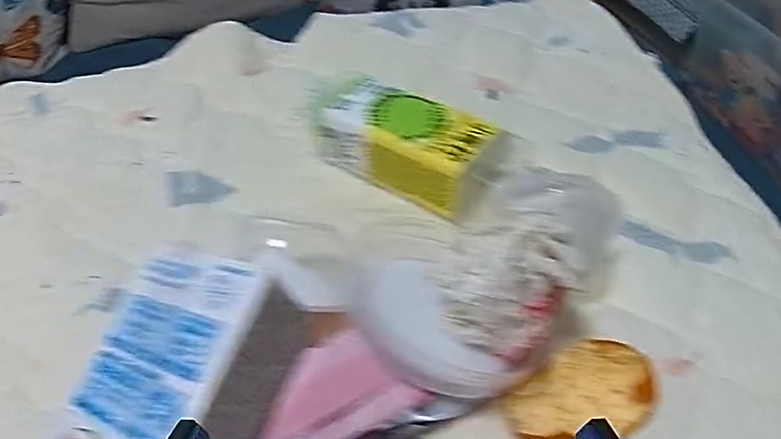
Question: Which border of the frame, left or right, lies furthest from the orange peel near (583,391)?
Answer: left

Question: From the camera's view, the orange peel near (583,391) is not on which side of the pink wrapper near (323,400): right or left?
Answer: left

